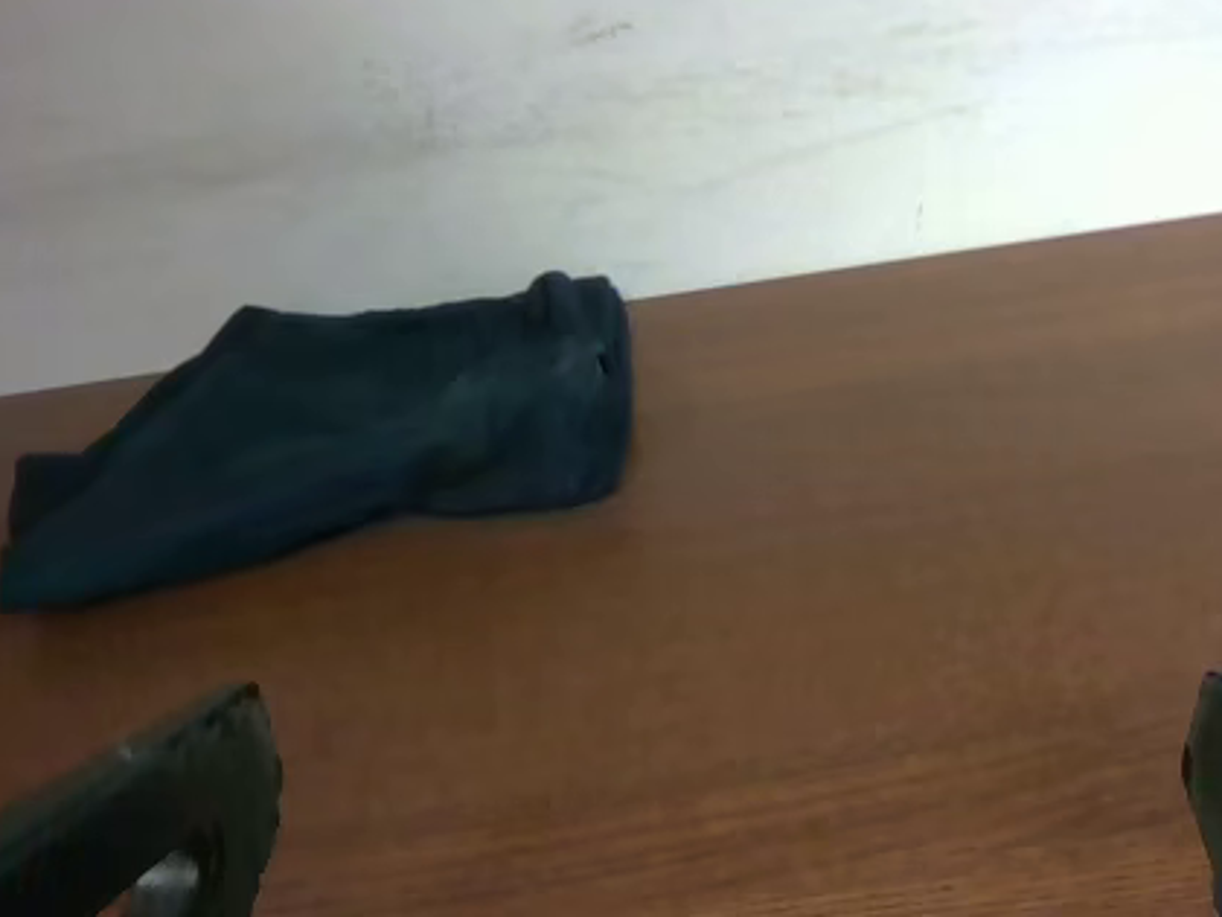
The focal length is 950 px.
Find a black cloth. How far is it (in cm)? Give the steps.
Pixel: (333, 423)
Edge pixels: (16, 485), (630, 362)
Span in the image = √((630 − 16)² + (485 − 362)²) = 626 px
Physical span ≈ 31.8 cm
Distance from the camera = focal length × physical span ÷ span in the image = 950 × 31.8 ÷ 626 = 48.3 cm
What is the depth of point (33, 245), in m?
0.601
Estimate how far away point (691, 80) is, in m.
0.571
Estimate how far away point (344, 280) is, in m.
0.621
